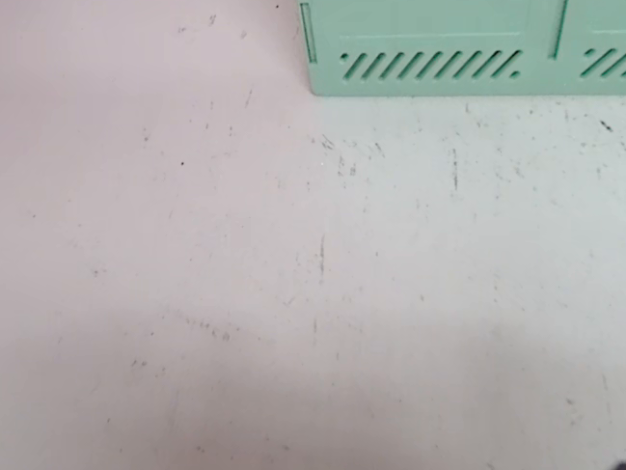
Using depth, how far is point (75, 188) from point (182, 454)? Approximately 0.099 m.
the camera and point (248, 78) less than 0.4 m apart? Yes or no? Yes.
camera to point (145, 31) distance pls Approximately 0.268 m.
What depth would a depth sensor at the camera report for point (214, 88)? Approximately 0.245 m.
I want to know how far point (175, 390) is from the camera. Approximately 0.185 m.
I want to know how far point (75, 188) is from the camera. Approximately 0.227 m.
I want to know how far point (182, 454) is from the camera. Approximately 0.176 m.
